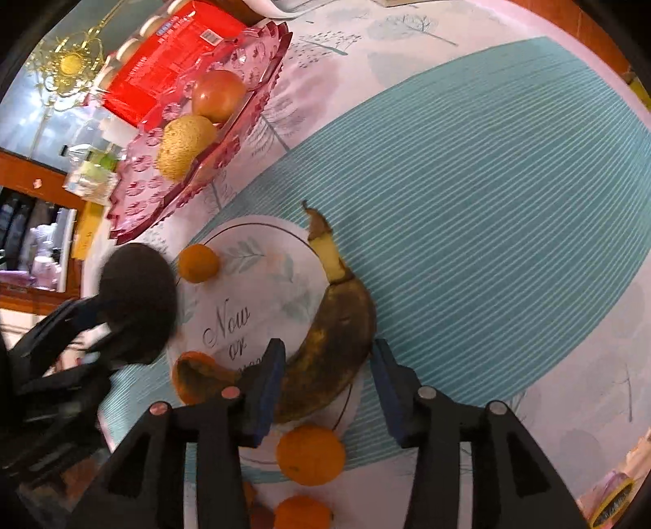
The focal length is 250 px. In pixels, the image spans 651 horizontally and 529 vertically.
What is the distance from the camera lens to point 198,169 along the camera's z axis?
4.82 inches

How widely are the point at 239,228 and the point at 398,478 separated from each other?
214mm

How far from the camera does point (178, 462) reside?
0.048 m

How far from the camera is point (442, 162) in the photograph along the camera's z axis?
0.132 m

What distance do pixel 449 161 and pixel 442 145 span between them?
1.4 centimetres

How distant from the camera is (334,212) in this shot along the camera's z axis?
157mm

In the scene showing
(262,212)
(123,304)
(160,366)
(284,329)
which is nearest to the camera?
(123,304)

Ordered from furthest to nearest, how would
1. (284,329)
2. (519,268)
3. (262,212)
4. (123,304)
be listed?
1. (262,212)
2. (284,329)
3. (519,268)
4. (123,304)

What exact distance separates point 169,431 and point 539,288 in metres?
0.175

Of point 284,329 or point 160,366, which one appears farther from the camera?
point 160,366

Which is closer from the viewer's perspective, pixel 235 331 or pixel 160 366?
pixel 235 331

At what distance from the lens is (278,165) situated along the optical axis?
18.4 centimetres

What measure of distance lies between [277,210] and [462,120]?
15.2cm

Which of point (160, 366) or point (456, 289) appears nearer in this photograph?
point (456, 289)

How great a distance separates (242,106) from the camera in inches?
4.49

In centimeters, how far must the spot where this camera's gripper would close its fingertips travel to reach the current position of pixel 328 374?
2.3

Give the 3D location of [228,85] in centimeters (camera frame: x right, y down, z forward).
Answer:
(-10.0, -19.8, 18.1)

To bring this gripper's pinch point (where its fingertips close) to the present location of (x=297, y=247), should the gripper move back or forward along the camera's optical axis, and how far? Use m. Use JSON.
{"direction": "forward", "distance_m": 0.034}

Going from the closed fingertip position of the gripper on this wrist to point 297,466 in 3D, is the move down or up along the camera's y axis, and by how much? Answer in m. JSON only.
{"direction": "down", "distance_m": 0.063}

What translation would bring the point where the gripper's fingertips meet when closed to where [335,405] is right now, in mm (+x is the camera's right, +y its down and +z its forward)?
(5, 39, 8)

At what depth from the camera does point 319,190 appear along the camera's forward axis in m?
0.164

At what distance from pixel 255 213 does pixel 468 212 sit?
15.1cm

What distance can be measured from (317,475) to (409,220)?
0.153 meters

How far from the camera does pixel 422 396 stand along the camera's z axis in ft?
0.216

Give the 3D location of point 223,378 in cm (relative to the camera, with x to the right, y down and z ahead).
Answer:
(-7.0, 6.6, 14.8)

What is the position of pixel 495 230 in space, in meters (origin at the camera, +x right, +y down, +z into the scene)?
(0.096, -0.028, 0.115)

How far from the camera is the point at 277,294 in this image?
164 mm
